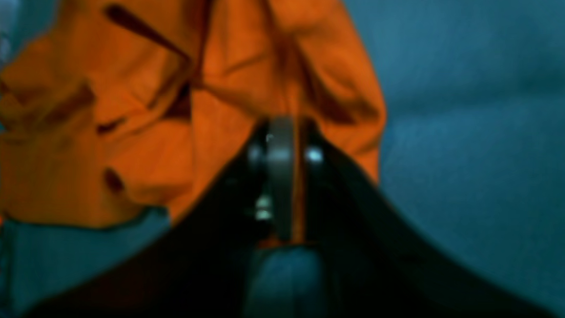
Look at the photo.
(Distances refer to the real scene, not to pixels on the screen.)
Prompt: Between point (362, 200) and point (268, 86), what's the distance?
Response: roughly 7.8cm

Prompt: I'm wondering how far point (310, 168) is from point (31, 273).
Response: roughly 40.9cm

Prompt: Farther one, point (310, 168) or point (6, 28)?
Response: I think point (6, 28).

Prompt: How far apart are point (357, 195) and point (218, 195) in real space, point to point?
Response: 3.6cm

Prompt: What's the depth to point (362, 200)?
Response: Approximately 7.2cm.

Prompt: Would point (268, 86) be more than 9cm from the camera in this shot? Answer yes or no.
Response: yes

